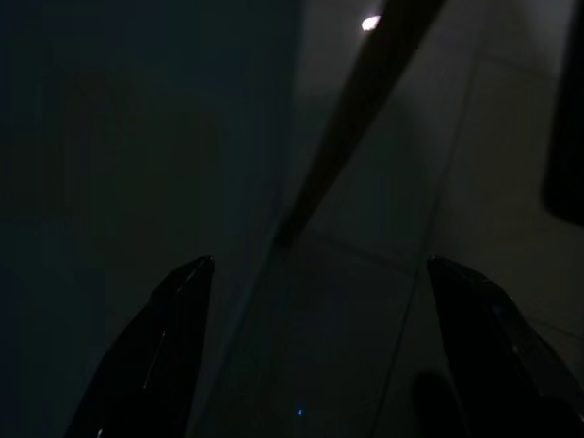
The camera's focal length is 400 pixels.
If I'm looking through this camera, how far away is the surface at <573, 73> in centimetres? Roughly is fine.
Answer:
91 cm
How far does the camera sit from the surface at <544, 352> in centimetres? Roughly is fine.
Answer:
7 cm
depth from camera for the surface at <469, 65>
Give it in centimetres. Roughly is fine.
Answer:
92 cm
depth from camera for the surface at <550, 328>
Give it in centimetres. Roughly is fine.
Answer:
72 cm
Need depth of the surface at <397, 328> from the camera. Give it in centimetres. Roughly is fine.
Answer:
69 cm
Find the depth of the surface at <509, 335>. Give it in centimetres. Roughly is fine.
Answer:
7 cm
